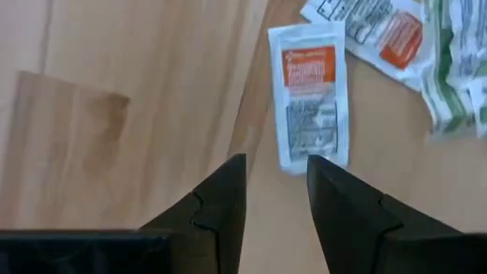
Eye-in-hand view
fingertips to the squarish white wipe packet at pixel column 306, row 44 (cm; positive means right and down and forward) = 1, -4, 3
